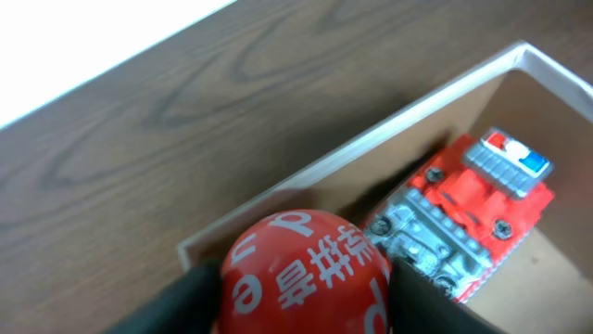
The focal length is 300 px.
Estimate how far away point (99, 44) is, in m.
0.303
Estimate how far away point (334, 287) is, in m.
0.073
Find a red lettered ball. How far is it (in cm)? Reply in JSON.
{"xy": [306, 267], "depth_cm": 7.6}
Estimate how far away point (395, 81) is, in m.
0.264
